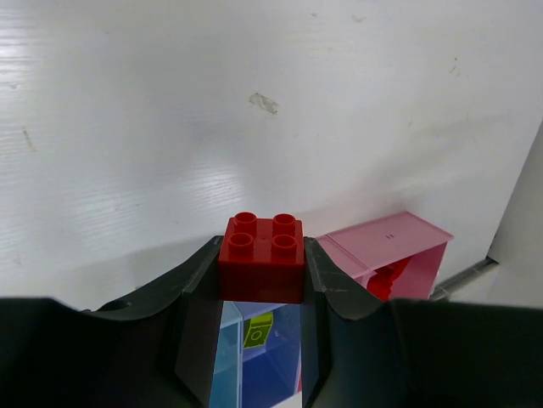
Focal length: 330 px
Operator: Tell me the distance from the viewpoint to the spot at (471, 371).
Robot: 3.1 cm
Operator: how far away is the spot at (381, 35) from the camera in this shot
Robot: 31.9 cm
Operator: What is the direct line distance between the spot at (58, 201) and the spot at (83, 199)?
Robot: 1.6 cm
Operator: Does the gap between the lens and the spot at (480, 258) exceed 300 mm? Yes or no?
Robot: Yes
